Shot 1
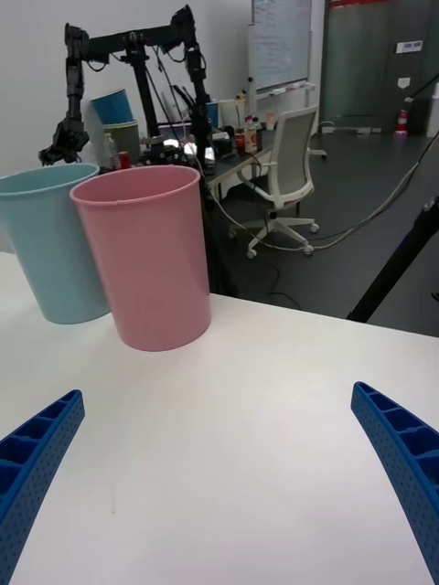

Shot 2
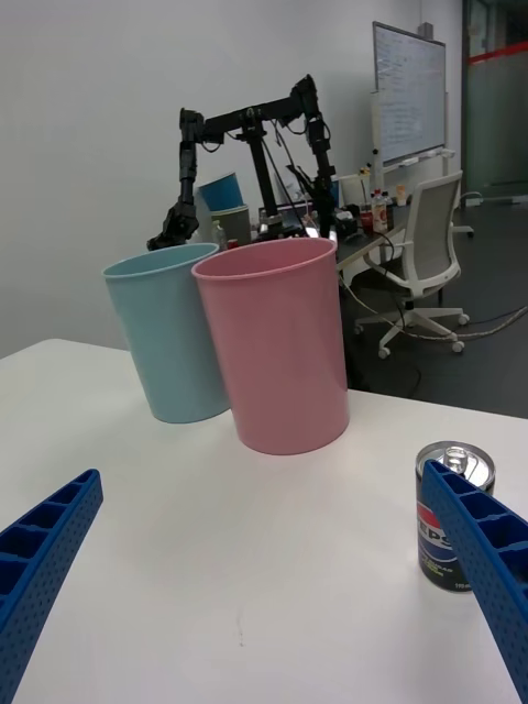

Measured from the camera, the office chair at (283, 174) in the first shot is 236.6 cm away.
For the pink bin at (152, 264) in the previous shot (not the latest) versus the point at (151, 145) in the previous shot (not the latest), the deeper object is the point at (151, 145) in the previous shot (not the latest).
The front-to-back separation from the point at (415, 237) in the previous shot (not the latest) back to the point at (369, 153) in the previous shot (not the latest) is 426.7 cm.
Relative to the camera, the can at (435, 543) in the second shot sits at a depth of 31.0 cm.
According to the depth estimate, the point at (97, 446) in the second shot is 59.8 cm from the camera.
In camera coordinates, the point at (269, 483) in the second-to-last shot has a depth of 33.5 cm.
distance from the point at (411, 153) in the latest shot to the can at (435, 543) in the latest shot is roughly 397.3 cm
